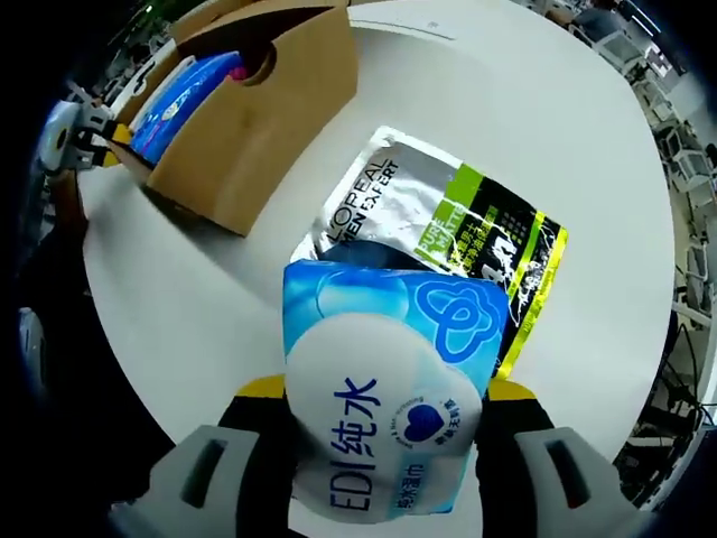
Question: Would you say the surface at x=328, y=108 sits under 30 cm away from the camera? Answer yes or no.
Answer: yes

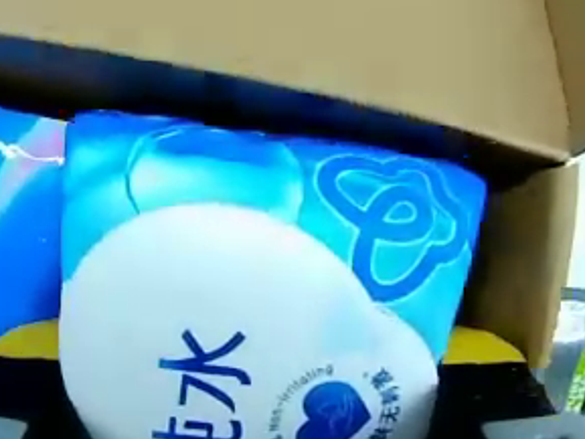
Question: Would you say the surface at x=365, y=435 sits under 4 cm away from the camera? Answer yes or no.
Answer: no

